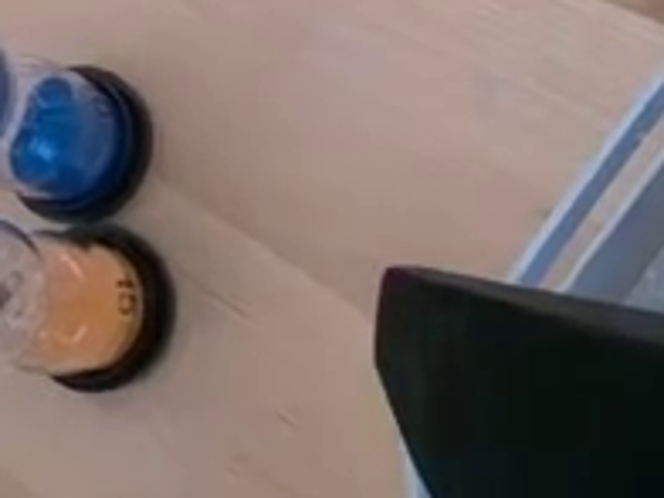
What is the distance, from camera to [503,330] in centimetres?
9.5

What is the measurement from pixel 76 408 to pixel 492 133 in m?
0.133

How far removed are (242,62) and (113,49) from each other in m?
0.041

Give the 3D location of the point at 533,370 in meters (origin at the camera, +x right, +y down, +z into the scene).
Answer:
(0.014, 0.009, 0.090)

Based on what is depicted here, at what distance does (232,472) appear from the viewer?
11.49 inches

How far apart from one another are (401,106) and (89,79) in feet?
0.281

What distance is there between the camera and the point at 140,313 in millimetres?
297

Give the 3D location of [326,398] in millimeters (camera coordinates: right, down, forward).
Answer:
(-3, 37, 287)

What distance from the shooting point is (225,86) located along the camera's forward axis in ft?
0.997

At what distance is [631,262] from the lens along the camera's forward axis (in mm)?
258

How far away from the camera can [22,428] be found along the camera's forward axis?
0.310 metres

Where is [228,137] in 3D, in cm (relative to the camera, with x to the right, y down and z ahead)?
(-2.8, -3.0, 30.2)

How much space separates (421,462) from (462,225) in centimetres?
17.6

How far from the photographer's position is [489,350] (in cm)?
9.5

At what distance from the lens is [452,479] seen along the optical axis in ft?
0.339

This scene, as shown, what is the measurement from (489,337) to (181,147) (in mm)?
219

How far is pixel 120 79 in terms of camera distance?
12.29 inches

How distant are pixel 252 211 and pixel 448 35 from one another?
6.7 centimetres
